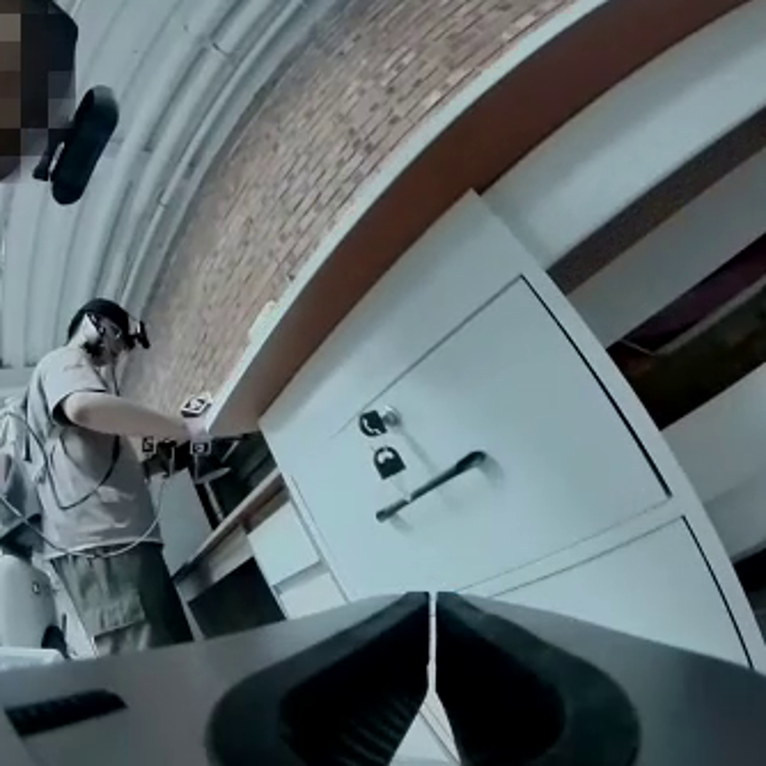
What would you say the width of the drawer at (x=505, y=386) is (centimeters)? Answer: ~17.2 cm.
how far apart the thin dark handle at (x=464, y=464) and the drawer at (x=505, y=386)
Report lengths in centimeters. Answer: ~6.1 cm.
